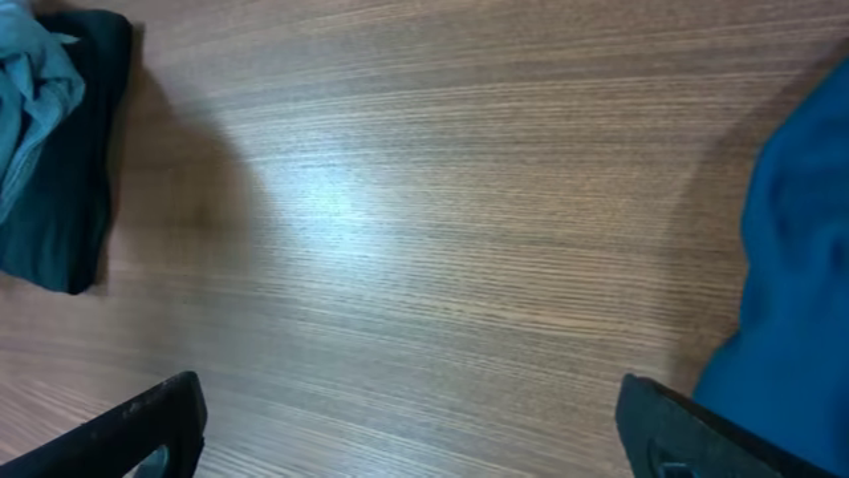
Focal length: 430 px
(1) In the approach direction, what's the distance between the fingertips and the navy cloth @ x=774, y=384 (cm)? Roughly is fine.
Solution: 8 cm in the pointing direction.
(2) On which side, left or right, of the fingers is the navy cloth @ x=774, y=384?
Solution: Confirmed: right.
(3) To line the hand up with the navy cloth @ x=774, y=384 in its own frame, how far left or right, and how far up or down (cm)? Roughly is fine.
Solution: It's 16 cm right and 7 cm down in the gripper's frame.
